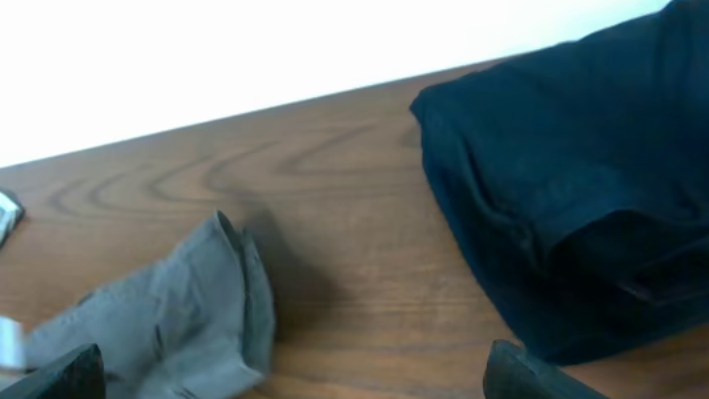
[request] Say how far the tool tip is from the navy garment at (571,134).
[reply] approximately 28cm
